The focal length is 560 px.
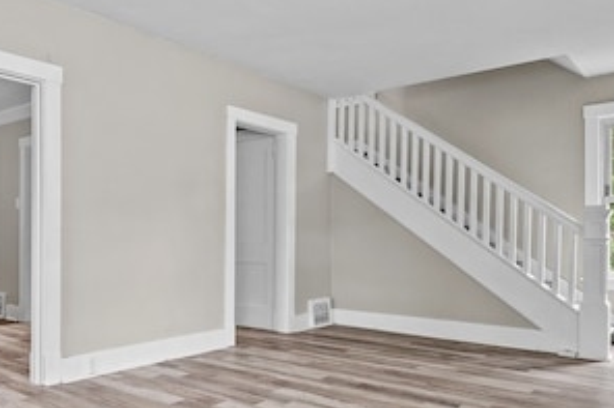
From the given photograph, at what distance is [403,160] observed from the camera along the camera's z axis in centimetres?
593

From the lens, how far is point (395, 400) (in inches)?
129

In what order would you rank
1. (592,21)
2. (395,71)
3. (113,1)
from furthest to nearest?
1. (395,71)
2. (592,21)
3. (113,1)

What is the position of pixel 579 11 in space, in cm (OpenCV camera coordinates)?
(174, -124, 402)

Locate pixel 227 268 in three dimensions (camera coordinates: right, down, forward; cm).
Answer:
(-71, 56, 478)

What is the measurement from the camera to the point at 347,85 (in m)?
5.69

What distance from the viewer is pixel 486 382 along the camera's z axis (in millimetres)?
3797

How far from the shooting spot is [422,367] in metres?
4.15

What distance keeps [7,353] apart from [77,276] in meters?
1.33

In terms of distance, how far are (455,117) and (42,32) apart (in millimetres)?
4528

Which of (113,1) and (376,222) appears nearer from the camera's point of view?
(113,1)

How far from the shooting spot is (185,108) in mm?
4420

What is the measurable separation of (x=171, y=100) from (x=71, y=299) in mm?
1708

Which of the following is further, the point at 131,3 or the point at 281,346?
the point at 281,346

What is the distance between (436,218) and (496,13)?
6.87 feet

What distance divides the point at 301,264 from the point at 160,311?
1.92 metres

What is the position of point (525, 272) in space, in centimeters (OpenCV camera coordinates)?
(183, 60, 507)

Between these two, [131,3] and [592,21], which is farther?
[592,21]

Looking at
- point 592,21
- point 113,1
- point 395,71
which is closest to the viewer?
point 113,1

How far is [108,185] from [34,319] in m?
1.03

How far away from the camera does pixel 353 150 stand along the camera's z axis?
614cm

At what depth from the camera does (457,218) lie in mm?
5610

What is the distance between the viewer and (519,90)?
6.18 m
